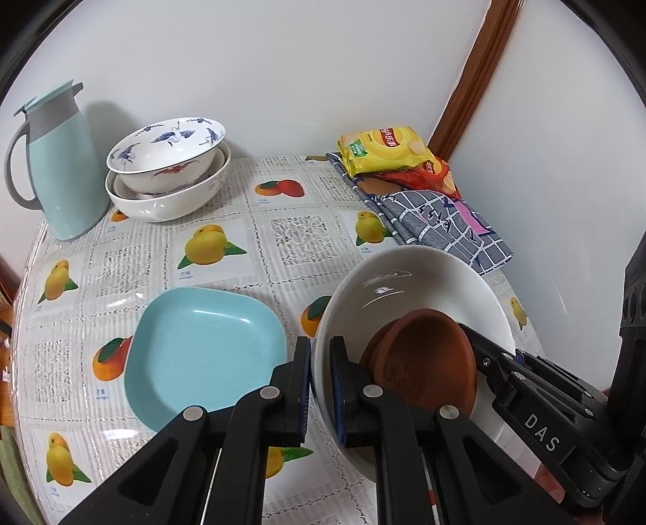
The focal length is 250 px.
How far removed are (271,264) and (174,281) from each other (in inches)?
4.77

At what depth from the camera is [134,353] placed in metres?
0.168

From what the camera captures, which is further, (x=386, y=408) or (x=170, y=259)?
(x=170, y=259)

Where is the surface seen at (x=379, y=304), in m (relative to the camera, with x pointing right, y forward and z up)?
(0.033, 0.134, -0.013)

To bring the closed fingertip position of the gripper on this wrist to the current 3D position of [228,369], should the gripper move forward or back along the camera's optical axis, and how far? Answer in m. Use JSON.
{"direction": "forward", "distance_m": 0.081}

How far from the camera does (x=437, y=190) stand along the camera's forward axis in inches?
18.26

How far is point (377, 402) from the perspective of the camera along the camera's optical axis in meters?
0.072

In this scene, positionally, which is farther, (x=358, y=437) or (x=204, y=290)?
(x=204, y=290)

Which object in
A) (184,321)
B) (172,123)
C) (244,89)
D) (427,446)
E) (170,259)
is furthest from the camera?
(244,89)

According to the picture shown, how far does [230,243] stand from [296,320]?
13.1 centimetres

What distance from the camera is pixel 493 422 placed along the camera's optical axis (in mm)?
95

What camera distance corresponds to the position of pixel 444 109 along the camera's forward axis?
0.507 m

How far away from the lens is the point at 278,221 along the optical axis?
0.345 metres

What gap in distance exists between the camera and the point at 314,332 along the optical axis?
0.264 m

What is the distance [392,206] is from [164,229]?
341 millimetres

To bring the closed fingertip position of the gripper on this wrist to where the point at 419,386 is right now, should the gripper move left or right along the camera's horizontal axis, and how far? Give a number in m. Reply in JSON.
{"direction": "right", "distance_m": 0.054}

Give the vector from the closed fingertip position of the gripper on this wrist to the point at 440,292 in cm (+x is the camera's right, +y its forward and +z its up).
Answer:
(7.7, 1.3, 2.8)

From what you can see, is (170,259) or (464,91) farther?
(464,91)

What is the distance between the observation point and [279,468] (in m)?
0.177

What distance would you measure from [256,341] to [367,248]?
214mm

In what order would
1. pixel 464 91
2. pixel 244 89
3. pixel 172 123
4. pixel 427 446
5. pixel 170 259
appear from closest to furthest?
pixel 427 446 < pixel 170 259 < pixel 172 123 < pixel 244 89 < pixel 464 91

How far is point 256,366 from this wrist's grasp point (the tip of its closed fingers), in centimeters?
11.6

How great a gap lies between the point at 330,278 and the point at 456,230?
0.279 m

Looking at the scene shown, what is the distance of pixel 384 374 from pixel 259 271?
215 millimetres

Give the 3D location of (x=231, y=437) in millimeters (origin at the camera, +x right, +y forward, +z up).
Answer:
(-24, 55, -43)

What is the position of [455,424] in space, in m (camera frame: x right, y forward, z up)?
(0.042, 0.058, -0.044)

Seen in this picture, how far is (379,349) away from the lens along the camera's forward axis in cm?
10.4
